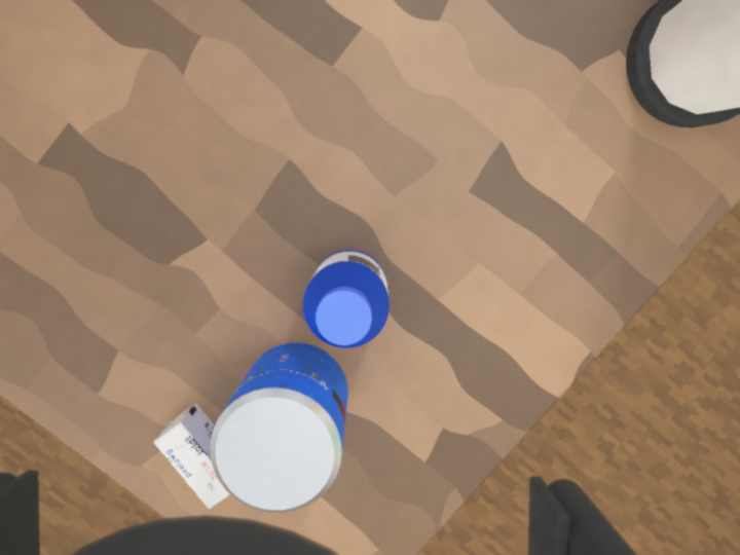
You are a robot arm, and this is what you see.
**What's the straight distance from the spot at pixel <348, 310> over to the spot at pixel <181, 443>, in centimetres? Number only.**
17.0

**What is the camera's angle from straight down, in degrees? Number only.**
9

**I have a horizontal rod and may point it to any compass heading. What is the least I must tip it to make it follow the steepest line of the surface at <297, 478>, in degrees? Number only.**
0

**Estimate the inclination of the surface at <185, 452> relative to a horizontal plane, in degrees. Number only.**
0

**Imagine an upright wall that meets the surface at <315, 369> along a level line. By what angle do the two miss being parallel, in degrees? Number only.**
0

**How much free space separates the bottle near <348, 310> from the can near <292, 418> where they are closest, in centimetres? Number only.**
2.4

